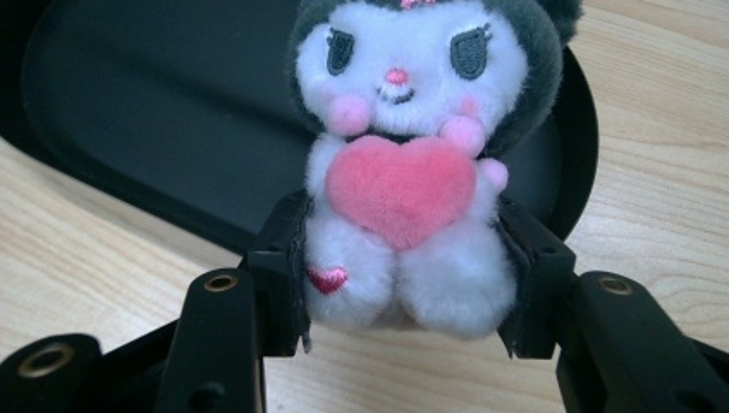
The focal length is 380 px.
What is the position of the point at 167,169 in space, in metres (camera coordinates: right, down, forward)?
(-0.097, -0.018, 0.185)

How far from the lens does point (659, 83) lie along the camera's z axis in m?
0.18

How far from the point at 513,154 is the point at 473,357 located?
0.09m

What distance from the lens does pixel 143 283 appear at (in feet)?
0.57

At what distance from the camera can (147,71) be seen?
198 mm

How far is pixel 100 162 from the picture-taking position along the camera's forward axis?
7.39 inches

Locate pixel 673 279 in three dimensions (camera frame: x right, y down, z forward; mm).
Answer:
(135, 32, 162)

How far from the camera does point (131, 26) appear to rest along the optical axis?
205mm

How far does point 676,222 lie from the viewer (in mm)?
168

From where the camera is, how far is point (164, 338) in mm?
67

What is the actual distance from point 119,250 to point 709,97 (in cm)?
29.5

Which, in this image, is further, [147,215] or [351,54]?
[147,215]

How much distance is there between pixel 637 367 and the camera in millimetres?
49

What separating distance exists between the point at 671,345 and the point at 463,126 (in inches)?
1.86

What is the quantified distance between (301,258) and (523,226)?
50 millimetres

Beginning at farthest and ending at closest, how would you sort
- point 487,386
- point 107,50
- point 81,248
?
1. point 107,50
2. point 81,248
3. point 487,386

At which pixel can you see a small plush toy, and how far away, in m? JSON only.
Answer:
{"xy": [404, 172], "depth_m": 0.069}

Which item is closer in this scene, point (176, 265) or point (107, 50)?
point (176, 265)
